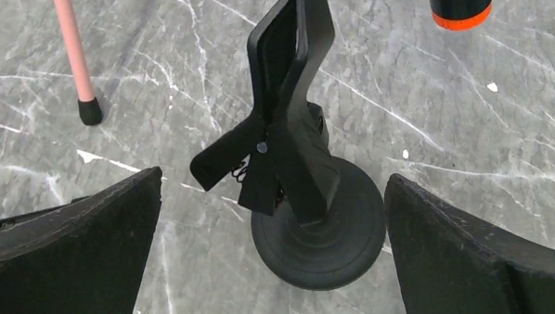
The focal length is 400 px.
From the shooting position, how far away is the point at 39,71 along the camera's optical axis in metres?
0.44

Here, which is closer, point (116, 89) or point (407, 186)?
point (407, 186)

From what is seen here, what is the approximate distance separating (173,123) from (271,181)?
26.9cm

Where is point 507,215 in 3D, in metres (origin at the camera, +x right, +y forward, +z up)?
(0.184, 0.317, -0.047)

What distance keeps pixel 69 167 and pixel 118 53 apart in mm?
133

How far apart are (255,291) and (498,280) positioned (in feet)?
0.89

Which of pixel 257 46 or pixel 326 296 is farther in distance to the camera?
pixel 326 296

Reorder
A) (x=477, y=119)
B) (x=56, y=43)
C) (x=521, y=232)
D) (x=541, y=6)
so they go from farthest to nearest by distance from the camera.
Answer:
(x=56, y=43) → (x=541, y=6) → (x=477, y=119) → (x=521, y=232)

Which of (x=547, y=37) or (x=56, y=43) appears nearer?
(x=547, y=37)

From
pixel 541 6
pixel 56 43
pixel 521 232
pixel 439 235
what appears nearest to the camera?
pixel 439 235

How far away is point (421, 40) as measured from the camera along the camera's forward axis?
15.23 inches

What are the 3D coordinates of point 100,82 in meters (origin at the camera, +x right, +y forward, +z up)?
(-0.185, 0.419, 0.078)

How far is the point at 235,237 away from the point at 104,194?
9.02 inches

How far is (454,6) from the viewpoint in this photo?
208 mm

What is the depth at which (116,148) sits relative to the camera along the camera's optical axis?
0.39 metres

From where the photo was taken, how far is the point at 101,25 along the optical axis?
17.68 inches

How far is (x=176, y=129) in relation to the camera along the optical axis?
386 mm

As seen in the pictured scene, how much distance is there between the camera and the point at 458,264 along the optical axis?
86mm

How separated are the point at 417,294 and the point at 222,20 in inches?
14.93

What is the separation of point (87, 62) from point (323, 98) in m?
0.26

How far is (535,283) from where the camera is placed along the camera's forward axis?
0.06m

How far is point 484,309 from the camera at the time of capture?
0.07m

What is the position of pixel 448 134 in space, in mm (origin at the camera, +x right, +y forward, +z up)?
(151, 348, 20)
